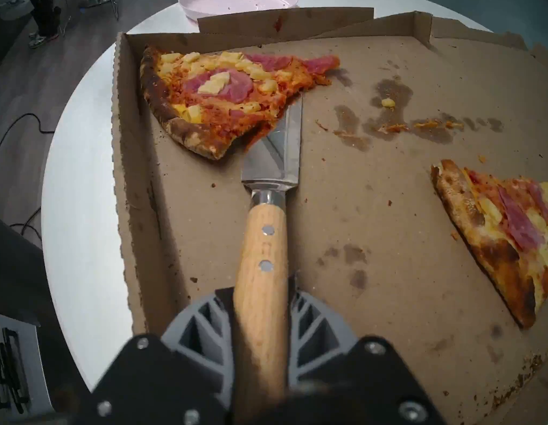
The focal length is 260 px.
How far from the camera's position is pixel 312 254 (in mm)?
169

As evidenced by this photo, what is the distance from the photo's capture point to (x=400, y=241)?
178 mm

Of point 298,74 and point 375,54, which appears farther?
point 375,54

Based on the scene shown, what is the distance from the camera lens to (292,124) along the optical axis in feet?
0.731

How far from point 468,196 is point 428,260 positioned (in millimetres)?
57

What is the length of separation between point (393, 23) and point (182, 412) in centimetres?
48.6

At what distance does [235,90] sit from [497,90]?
1.187 feet

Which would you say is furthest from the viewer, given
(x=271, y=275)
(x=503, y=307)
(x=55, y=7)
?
(x=55, y=7)

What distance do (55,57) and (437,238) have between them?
8.984 ft

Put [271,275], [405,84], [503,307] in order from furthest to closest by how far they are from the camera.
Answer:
[405,84] > [503,307] > [271,275]

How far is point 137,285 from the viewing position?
0.348 ft

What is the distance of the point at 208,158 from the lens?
0.207 meters

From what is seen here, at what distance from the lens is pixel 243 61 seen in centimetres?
27.0

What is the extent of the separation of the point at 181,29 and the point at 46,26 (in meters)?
2.872

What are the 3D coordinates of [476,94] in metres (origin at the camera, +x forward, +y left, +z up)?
(0.301, -0.259, 0.151)

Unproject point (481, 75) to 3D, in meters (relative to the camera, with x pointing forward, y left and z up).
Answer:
(0.335, -0.302, 0.200)

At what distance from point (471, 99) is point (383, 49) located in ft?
0.429

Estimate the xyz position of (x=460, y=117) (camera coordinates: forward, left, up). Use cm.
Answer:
(26.7, -20.3, 10.3)

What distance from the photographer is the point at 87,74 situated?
274mm

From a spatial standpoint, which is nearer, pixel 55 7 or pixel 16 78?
pixel 16 78

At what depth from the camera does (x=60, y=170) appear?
7.69 inches

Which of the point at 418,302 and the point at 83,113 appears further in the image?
the point at 83,113

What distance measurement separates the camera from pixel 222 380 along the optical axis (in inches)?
2.44
